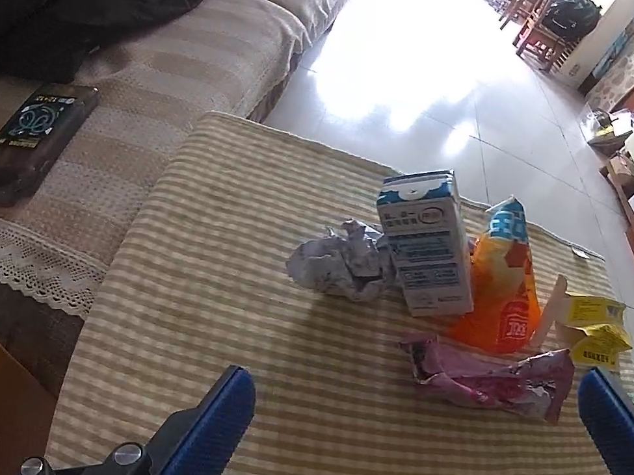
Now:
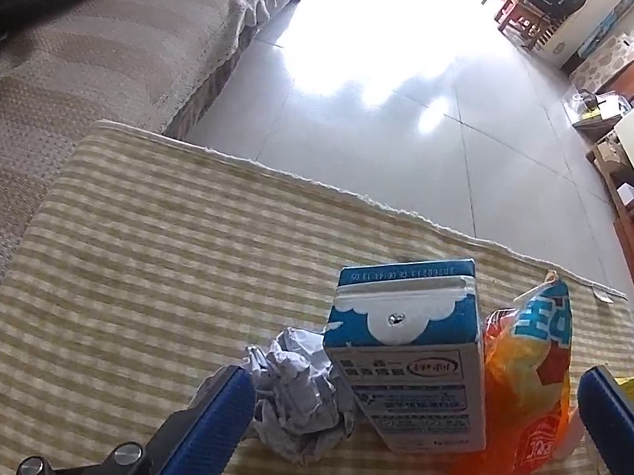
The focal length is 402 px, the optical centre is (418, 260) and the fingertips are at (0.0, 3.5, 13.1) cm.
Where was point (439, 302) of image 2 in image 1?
[434, 183]
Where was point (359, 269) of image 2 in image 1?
[395, 177]
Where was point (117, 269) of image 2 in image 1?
[235, 196]
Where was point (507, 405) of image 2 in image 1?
[486, 282]
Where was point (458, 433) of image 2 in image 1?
[452, 285]
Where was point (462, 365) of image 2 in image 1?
[446, 214]
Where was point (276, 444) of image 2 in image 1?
[341, 277]
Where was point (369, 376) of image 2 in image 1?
[398, 226]
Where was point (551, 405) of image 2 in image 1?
[517, 284]
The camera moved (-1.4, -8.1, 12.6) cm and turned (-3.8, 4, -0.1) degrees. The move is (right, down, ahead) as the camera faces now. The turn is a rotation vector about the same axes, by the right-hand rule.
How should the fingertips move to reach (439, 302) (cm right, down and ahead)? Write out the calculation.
Same point in image 1: (434, 183)
Lens distortion: small
With the camera's turn undone = (434, 183) rotated by (3.8, -4, 0.1) degrees = (406, 155)
Parallax in y = 155 - 302 = -147 px
Pixels from centre = 155 - 260 = -105 px
Depth = (focal length * move down - pixels from centre * move ahead) / parallax = (402 * (-8.1) - (-105) * 12.6) / (-147) = (-3256.2 - (-1323)) / (-147) = -1933.2 / (-147) = 13.2 cm
Right of the camera = (x - centre x) * depth / focal length = (439 - 418) * 13.2 / 402 = 0.7 cm
Down from the camera = (y - centre y) * depth / focal length = (302 - 260) * 13.2 / 402 = 1.4 cm
Offset = (right, down, depth) - fingertips = (0.7, 1.4, 13.2) - (0.0, 3.5, 13.1) = (0.7, -2.1, 0.1) cm
Between the fingers? no
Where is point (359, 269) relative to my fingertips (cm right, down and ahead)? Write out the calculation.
Same point in image 1: (395, 177)
Lens distortion: small
With the camera's turn undone = (395, 177) rotated by (3.8, -4, 0.1) degrees = (366, 148)
Parallax in y = 148 - 269 = -121 px
Pixels from centre = 148 - 260 = -112 px
Depth = (focal length * move down - pixels from centre * move ahead) / parallax = (402 * (-8.1) - (-112) * 12.6) / (-121) = (-3256.2 - (-1411.2)) / (-121) = -1845 / (-121) = 15.2 cm
Right of the camera = (x - centre x) * depth / focal length = (359 - 418) * 15.2 / 402 = -2.2 cm
Down from the camera = (y - centre y) * depth / focal length = (269 - 260) * 15.2 / 402 = 0.3 cm
Offset = (right, down, depth) - fingertips = (-2.2, 0.3, 15.2) - (0.0, 3.5, 13.1) = (-2.2, -3.2, 2.1) cm
Between the fingers? no
